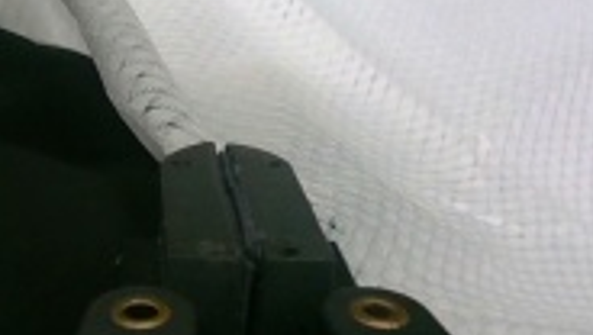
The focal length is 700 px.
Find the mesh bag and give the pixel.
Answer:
(481, 46)

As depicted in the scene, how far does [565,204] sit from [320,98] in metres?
0.104

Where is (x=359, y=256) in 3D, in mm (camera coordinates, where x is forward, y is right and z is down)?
(264, 21, 32)

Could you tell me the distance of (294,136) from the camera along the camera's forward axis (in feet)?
0.928

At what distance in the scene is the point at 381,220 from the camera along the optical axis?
275 mm

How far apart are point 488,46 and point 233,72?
12.1 centimetres

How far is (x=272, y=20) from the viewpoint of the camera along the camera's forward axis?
12.19 inches

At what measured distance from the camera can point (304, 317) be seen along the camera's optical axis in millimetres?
82

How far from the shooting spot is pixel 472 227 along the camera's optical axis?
28.4cm

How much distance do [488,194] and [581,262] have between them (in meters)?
0.041

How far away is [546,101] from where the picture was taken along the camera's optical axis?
329mm

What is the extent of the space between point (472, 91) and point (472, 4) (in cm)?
5.3

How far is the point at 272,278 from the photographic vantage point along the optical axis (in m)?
0.080

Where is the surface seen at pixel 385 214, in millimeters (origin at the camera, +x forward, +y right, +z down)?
(276, 32, 18)

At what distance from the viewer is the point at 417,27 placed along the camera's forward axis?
13.06 inches
